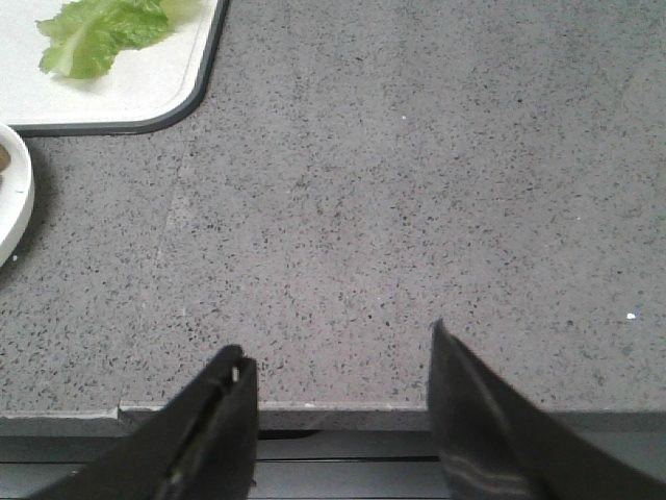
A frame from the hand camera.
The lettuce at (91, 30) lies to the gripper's left.
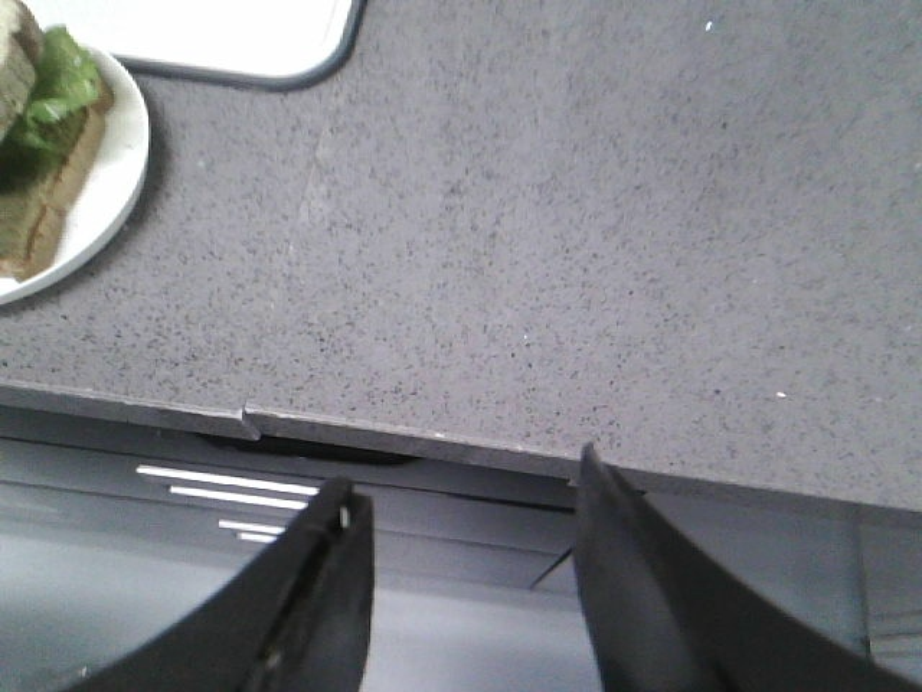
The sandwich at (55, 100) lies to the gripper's left.
